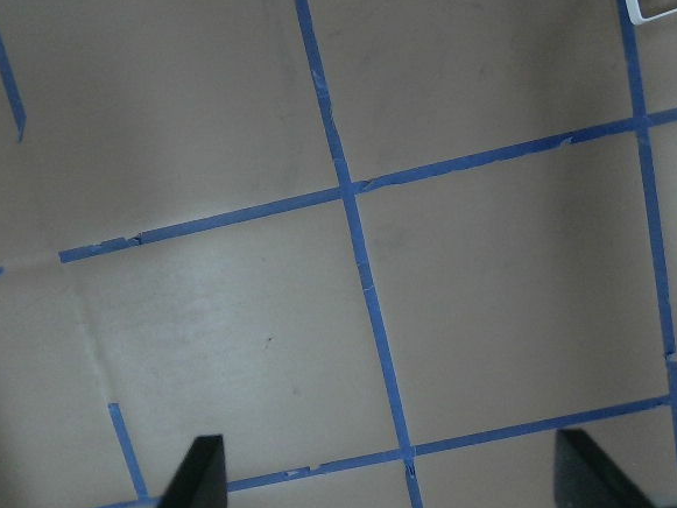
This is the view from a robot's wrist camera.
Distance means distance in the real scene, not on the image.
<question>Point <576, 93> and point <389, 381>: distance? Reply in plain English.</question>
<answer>About 28.1 cm, straight-line.</answer>
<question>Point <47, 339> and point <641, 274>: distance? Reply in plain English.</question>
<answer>About 51.1 cm, straight-line.</answer>
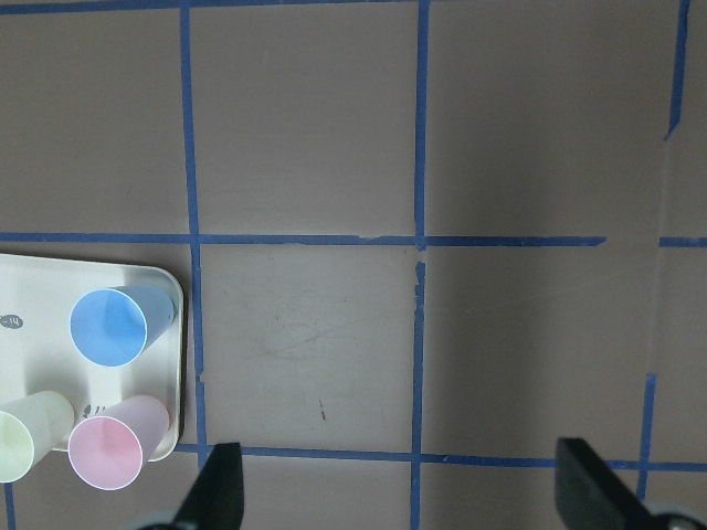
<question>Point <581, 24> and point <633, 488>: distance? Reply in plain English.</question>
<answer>About 48.1 cm, straight-line.</answer>
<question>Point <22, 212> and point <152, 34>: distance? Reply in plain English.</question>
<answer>About 24.0 cm, straight-line.</answer>
